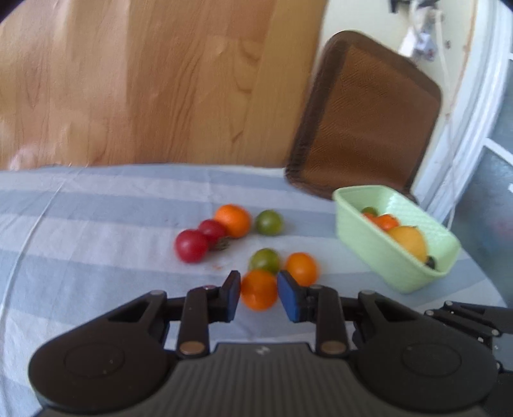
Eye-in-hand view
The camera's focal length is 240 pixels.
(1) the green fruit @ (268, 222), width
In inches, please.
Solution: 1.2 inches.
